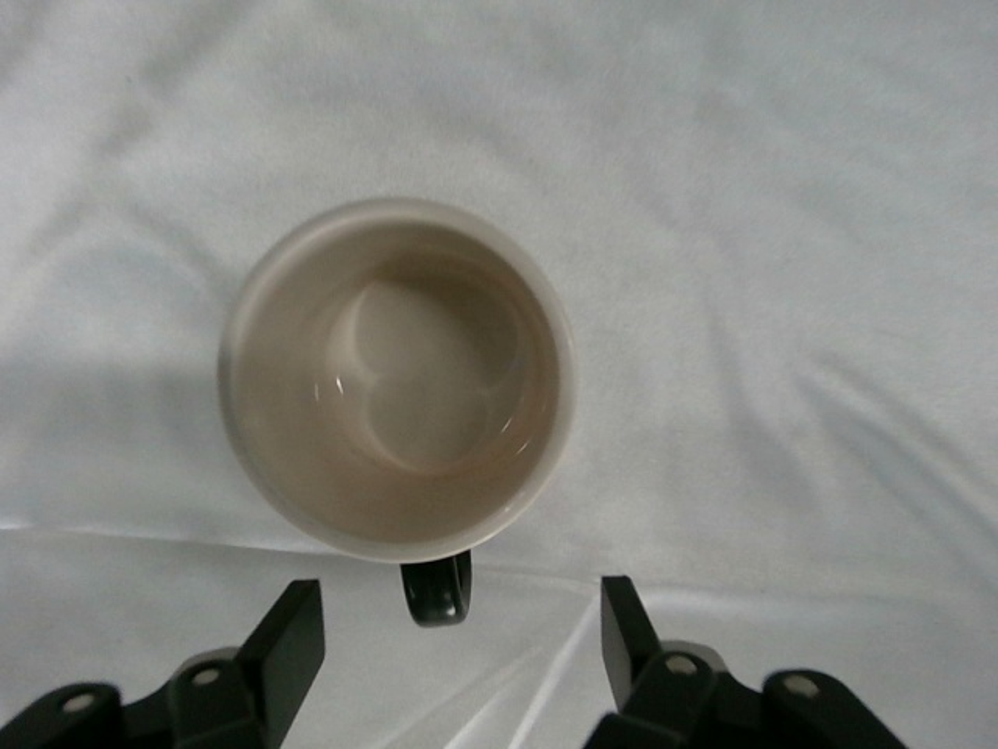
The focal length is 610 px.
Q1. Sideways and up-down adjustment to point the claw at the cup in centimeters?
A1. 3.2 to the left and 5.2 up

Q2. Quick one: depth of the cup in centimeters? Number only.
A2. 24.8

